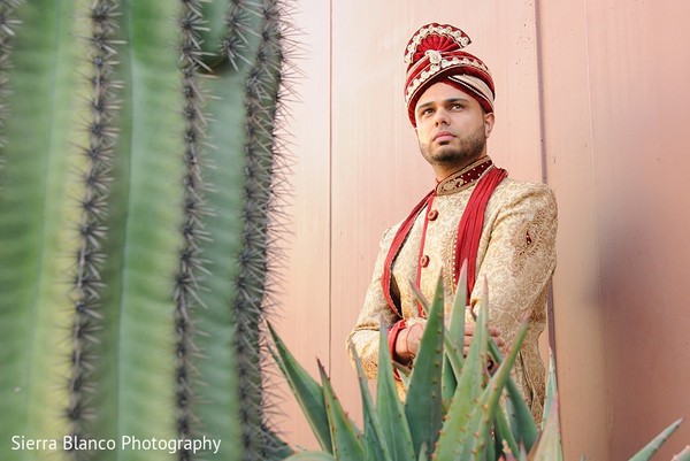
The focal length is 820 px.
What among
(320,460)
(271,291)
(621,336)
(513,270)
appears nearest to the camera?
(320,460)

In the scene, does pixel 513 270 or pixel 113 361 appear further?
pixel 513 270

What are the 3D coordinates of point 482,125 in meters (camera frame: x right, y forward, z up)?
(0.31, 1.82, 0.23)

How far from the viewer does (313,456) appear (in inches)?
36.1

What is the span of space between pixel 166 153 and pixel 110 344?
0.81 ft

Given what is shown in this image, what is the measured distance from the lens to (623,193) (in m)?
1.92

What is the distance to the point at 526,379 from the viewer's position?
1.59 metres

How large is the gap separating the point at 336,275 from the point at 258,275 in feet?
6.72

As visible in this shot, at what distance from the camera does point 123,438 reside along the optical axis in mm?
973

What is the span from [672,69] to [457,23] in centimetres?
92

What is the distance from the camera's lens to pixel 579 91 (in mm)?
2102

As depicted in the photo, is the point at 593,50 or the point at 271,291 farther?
the point at 593,50

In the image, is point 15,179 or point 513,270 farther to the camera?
point 513,270

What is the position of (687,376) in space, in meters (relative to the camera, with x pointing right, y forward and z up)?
(0.71, 1.71, -0.30)

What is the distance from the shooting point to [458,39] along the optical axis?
6.04 ft

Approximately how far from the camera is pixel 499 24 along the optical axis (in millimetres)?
2402

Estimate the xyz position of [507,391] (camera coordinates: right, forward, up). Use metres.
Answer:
(0.21, 1.06, -0.21)

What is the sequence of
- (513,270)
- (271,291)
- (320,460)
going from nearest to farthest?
(320,460) < (271,291) < (513,270)

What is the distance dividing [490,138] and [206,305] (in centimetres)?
153

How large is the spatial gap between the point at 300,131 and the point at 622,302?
1.92 metres

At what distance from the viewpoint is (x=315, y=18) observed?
3.49m

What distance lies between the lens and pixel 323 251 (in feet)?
10.7

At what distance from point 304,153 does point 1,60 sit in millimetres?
2522
